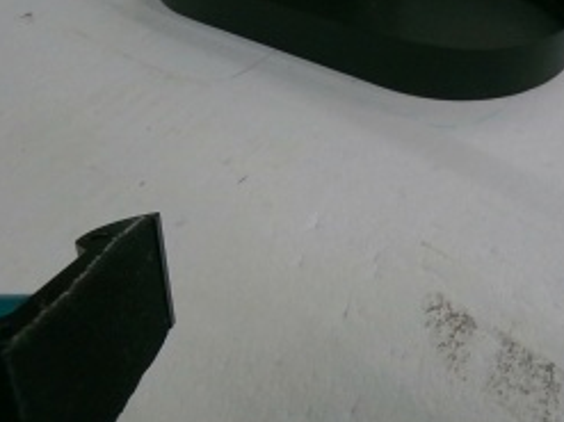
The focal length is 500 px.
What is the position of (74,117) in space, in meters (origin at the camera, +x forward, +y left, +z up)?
(0.267, 0.103, 0.047)

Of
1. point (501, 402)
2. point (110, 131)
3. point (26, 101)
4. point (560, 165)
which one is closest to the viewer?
point (501, 402)

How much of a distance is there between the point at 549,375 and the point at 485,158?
10.1 centimetres

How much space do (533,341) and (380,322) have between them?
0.169ft

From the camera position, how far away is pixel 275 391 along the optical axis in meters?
0.159

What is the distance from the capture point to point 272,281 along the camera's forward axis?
18.6 cm

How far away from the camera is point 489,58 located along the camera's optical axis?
0.222m

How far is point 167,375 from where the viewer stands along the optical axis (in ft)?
0.550

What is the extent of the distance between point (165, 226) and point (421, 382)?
0.385 ft

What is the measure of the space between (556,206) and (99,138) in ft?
0.694

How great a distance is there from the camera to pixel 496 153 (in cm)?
21.4

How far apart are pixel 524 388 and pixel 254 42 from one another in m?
0.235

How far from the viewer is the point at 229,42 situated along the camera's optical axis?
300 mm

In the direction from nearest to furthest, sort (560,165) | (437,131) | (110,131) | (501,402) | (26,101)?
1. (501,402)
2. (560,165)
3. (437,131)
4. (110,131)
5. (26,101)

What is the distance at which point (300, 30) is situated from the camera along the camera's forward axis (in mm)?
267

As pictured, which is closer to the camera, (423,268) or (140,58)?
(423,268)

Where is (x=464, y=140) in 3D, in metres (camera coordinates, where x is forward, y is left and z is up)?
(0.222, -0.085, 0.033)

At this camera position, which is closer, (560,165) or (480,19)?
(560,165)

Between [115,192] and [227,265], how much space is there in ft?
0.222

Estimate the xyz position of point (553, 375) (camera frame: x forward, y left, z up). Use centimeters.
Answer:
(14.7, -8.6, -5.3)

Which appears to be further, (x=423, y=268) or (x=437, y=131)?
(x=437, y=131)

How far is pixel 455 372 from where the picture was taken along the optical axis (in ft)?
0.502

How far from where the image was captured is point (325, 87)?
10.26 inches
